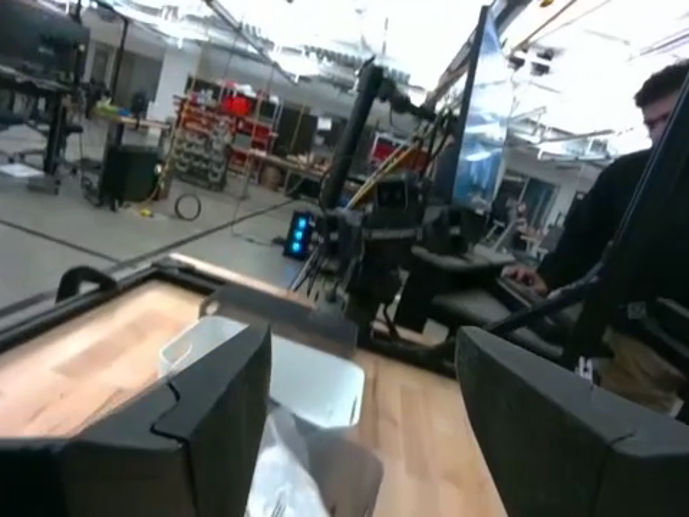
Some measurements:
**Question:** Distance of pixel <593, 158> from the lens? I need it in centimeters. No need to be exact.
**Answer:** 330 centimeters

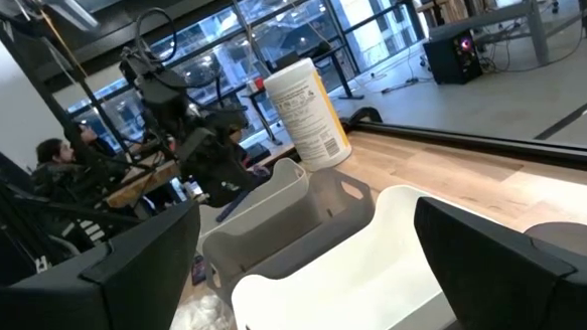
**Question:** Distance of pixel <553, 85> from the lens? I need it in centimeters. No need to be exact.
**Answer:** 233 centimeters

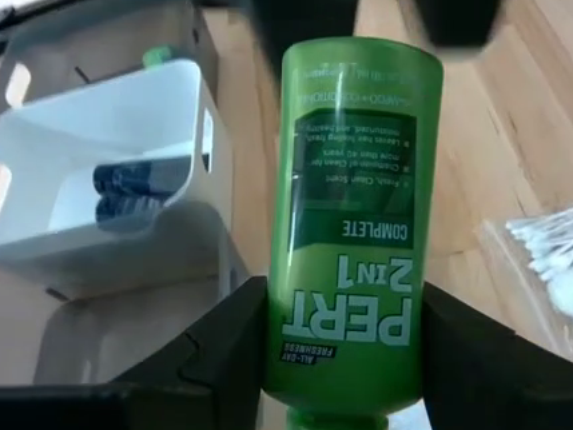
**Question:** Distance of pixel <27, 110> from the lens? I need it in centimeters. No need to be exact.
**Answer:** 37 centimeters

